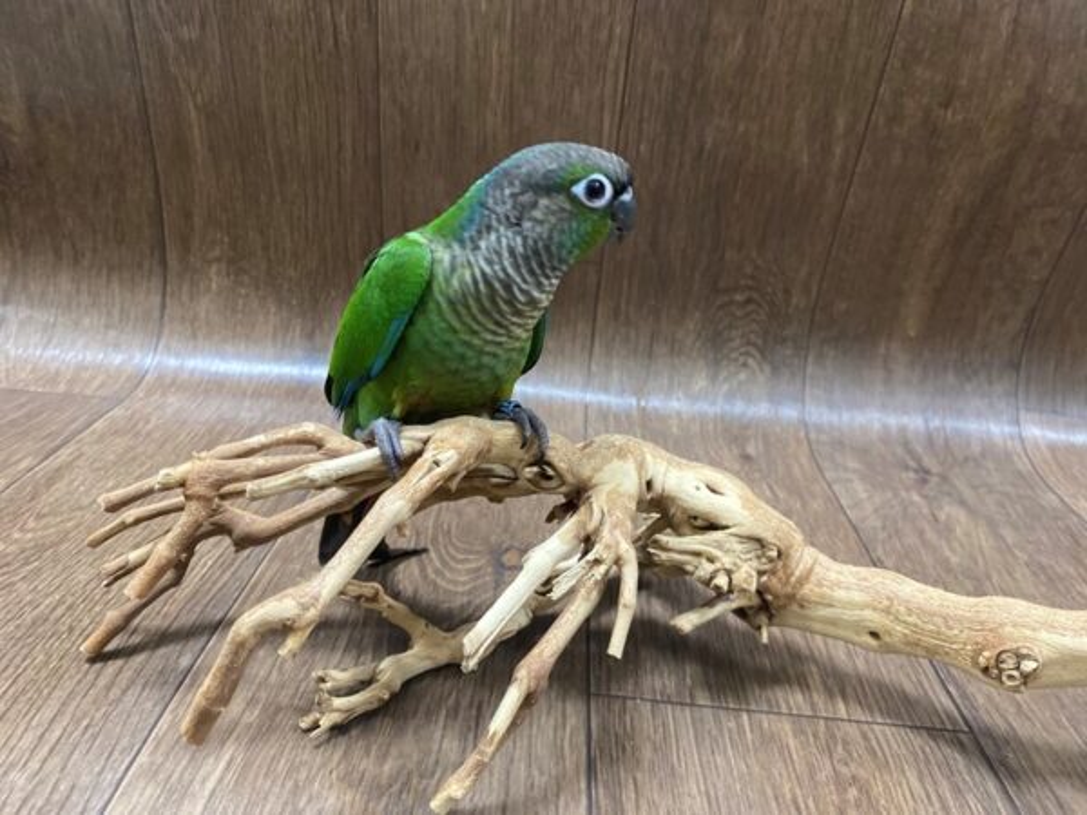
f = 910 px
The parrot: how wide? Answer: 7.6 cm
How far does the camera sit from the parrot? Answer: 36.3 cm
